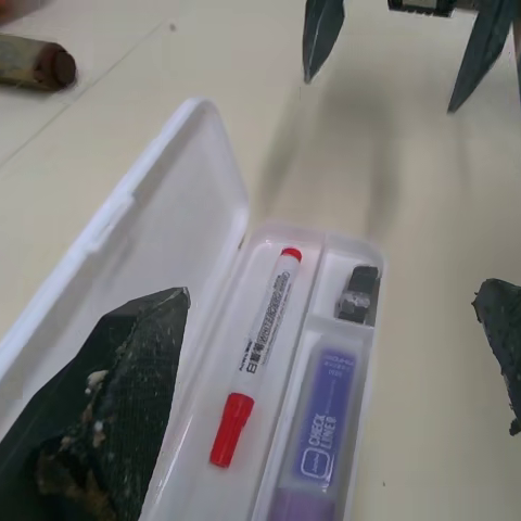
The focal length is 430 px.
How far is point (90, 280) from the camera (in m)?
0.149
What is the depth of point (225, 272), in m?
0.254
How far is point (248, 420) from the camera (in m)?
0.211
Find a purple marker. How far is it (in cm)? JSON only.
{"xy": [308, 485], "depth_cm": 18.0}
